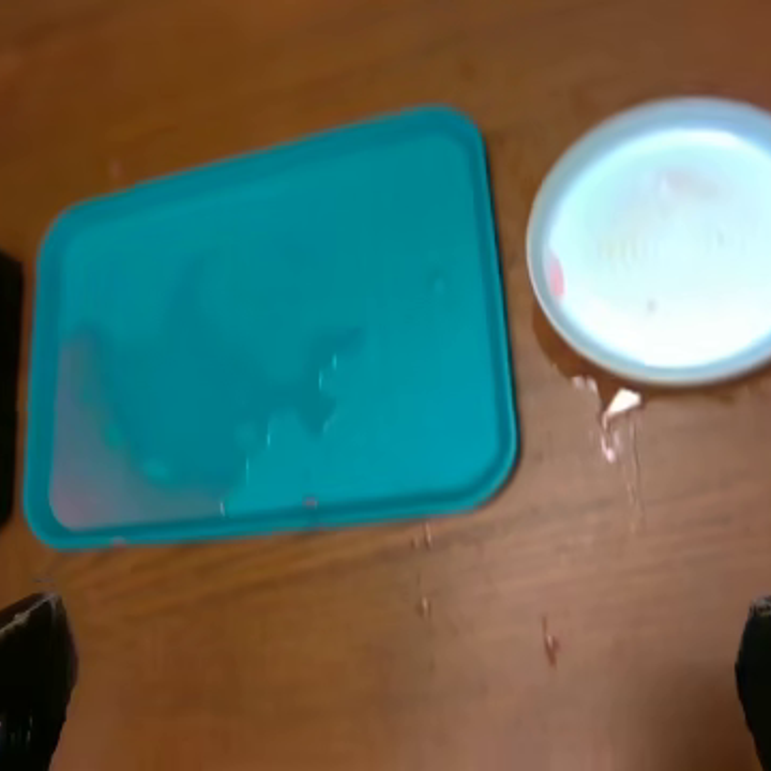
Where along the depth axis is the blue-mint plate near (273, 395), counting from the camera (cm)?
52.8
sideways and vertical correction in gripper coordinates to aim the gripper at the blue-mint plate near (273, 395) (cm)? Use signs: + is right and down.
-10.1, 15.7
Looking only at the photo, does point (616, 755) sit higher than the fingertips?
no
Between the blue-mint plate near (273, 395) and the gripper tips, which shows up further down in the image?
the gripper tips
